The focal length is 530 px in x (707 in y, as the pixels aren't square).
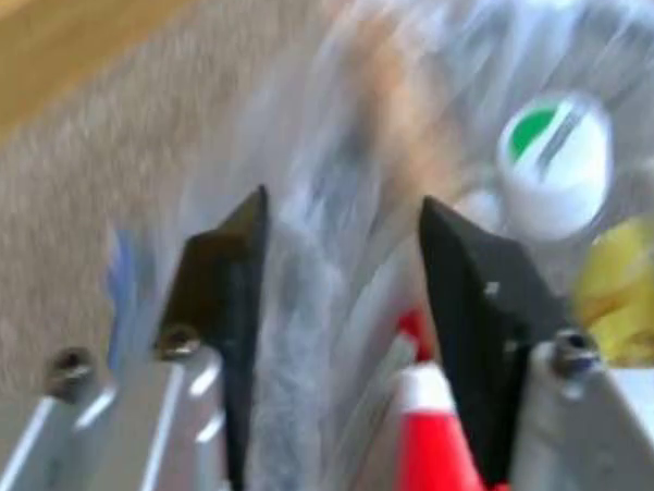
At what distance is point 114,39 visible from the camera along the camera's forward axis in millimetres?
412

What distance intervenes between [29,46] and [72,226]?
98mm

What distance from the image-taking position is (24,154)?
0.38 metres

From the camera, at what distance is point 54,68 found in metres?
0.38

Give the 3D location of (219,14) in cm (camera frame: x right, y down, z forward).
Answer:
(-9.6, -15.4, 46.6)

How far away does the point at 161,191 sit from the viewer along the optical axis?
15.94 inches

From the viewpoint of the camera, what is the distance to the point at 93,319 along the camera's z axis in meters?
0.36

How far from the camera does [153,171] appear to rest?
16.06 inches

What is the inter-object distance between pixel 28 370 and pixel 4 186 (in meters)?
0.10

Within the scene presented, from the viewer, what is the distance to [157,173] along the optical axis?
0.41 m

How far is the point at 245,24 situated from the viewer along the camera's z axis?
1.548 feet

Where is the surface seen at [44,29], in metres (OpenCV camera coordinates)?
(-0.193, -0.110, 0.350)

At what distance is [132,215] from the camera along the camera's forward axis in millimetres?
394

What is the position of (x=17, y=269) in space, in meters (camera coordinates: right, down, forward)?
(-0.217, 0.013, 0.360)
